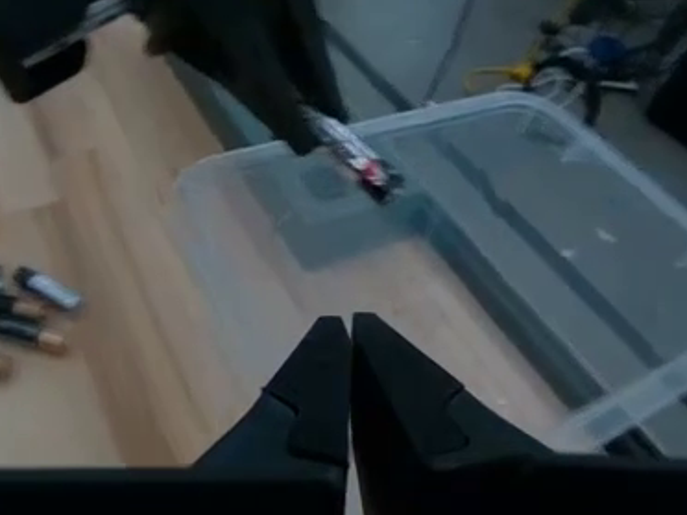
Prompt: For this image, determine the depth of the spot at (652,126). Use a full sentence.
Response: The spot at (652,126) lies at roughly 2288 mm from the camera.

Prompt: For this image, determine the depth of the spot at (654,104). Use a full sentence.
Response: The spot at (654,104) lies at roughly 2271 mm from the camera.

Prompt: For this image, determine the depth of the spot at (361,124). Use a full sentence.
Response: The spot at (361,124) lies at roughly 324 mm from the camera.

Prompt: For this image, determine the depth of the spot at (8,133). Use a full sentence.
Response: The spot at (8,133) lies at roughly 464 mm from the camera.

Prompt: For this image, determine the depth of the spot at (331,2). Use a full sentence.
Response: The spot at (331,2) lies at roughly 2449 mm from the camera.

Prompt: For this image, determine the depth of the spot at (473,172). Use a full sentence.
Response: The spot at (473,172) lies at roughly 408 mm from the camera.

